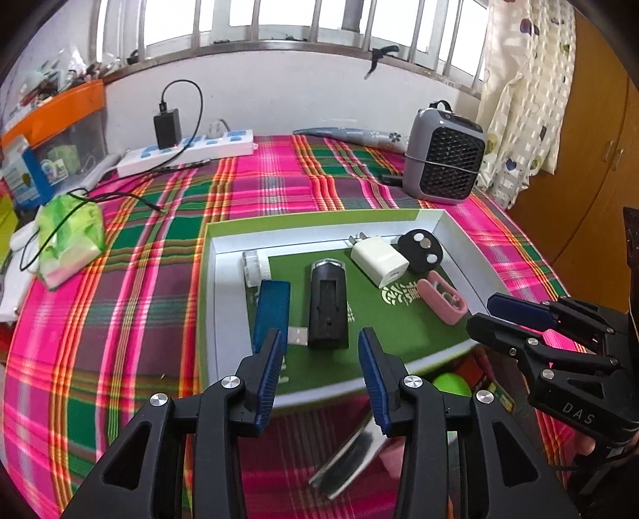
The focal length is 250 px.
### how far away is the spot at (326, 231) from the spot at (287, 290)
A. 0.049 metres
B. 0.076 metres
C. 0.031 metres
B

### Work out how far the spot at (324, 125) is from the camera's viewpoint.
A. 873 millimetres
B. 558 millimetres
B

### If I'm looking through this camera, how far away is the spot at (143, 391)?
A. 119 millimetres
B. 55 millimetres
A

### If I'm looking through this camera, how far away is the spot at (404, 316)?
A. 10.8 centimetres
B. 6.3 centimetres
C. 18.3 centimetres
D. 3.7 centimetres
C

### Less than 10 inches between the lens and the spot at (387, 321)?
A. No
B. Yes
B

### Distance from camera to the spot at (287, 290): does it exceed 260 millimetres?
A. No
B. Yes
A

